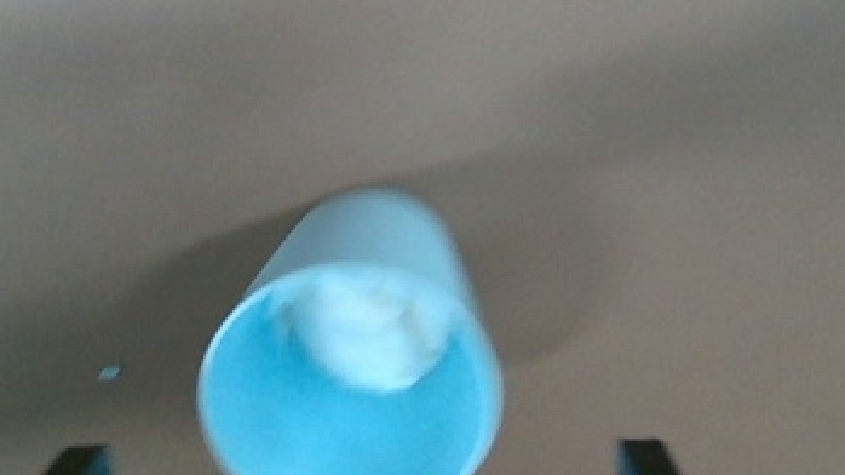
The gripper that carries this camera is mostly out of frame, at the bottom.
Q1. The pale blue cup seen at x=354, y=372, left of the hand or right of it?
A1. Left!

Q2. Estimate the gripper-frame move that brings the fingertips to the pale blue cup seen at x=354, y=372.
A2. 1.2 cm left, then 3.4 cm down, then 12.8 cm forward

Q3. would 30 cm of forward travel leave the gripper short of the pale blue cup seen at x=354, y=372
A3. No

